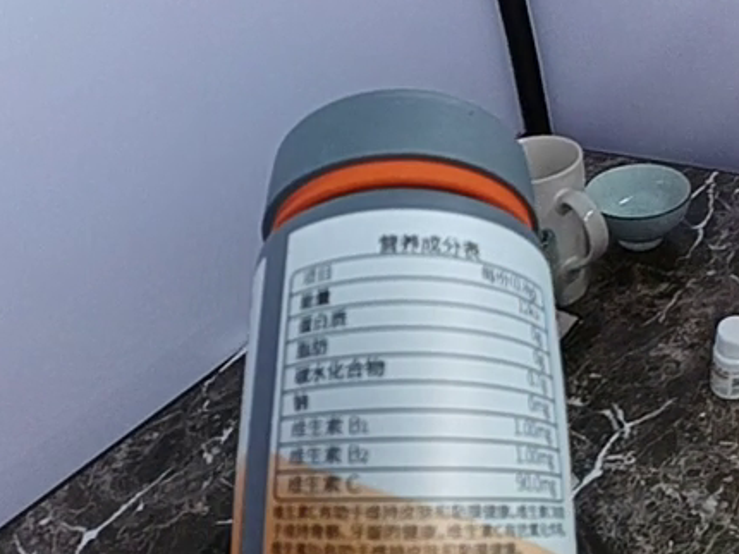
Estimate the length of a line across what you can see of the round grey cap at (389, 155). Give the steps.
Real span ≈ 4.2 cm
Endpoints: (274, 167), (517, 143)
Span in the image = √((517 - 274)² + (167 - 143)²) = 244 px
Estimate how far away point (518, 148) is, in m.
0.102
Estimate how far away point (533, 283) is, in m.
0.085
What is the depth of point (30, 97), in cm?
44.3
